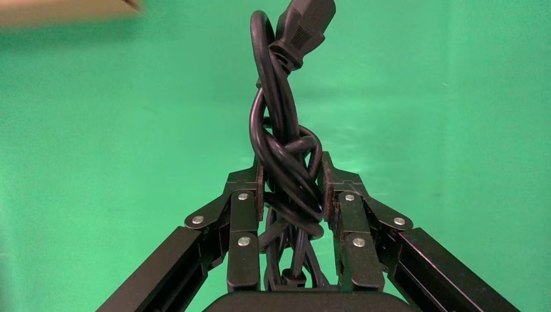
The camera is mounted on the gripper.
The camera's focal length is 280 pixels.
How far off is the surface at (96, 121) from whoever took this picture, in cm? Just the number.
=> 29.9
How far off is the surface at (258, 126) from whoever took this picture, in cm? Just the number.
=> 13.9
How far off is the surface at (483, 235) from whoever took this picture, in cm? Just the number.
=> 29.4
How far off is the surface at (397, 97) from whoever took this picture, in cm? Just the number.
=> 28.0
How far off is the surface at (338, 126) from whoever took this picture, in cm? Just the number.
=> 28.7
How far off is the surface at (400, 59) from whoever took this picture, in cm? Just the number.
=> 27.5
